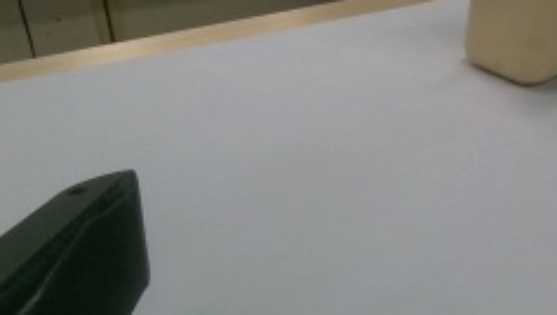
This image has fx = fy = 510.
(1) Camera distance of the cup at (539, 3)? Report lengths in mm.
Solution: It's about 362 millimetres away.
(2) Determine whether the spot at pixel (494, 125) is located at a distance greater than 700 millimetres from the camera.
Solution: no
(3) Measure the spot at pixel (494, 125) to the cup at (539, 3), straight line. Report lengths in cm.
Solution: Estimated: 10.1 centimetres.
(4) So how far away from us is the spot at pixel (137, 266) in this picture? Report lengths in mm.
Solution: It's about 87 millimetres away.
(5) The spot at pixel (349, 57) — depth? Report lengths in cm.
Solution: Depth: 45.5 centimetres.
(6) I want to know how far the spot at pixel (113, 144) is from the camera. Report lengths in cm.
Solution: Close to 34.3 centimetres.
